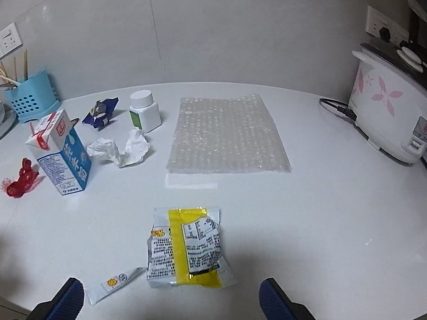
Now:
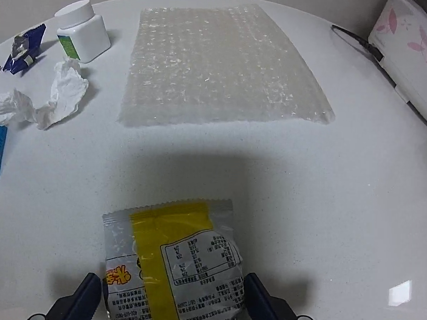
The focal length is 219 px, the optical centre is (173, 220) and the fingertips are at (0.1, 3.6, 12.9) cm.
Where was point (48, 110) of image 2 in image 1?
[125, 156]
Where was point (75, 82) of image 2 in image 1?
[143, 144]
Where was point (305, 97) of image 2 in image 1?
[273, 158]
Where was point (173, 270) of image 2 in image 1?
[186, 233]
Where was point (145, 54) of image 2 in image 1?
[182, 133]
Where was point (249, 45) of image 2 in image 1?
[245, 127]
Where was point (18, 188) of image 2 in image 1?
[100, 196]
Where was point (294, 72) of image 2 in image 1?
[269, 143]
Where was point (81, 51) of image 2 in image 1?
[144, 124]
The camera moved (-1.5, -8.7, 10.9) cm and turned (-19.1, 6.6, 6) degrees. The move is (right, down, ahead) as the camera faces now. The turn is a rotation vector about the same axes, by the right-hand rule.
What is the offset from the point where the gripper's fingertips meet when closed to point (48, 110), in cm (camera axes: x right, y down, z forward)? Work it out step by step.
Match in image 1: (125, 156)
Lens distortion: too large to triangulate
Depth: about 14.5 cm
Right of the camera: about -10.5 cm
Down from the camera: about -9.3 cm
From the fingertips = (right, down, depth) - fingertips = (-10.5, -9.3, 14.5) - (0.1, 3.6, 12.9) = (-10.6, -12.9, 1.6) cm
If I closed now, would that point be between the fingertips? no
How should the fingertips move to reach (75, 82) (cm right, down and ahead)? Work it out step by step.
Match in image 1: (143, 144)
Lens distortion: too large to triangulate
Depth: about 13.7 cm
Right of the camera: about -7.8 cm
Down from the camera: about -11.1 cm
From the fingertips = (right, down, depth) - fingertips = (-7.8, -11.1, 13.7) - (0.1, 3.6, 12.9) = (-7.9, -14.7, 0.8) cm
If I closed now, would that point be between the fingertips? no
